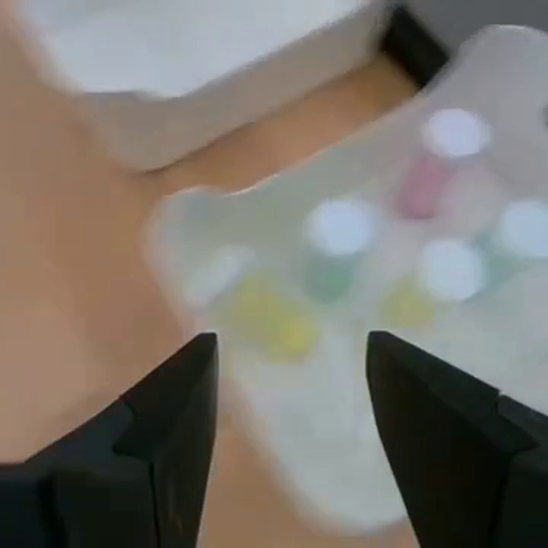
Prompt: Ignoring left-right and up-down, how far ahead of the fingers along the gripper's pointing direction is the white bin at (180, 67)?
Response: about 0.234 m

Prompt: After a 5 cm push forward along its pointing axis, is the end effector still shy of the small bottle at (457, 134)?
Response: yes

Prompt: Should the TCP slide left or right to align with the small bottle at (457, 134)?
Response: right

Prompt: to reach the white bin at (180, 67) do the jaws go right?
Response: no

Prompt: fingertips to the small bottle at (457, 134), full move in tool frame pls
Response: right: 0.078 m; up: 0.038 m; forward: 0.126 m

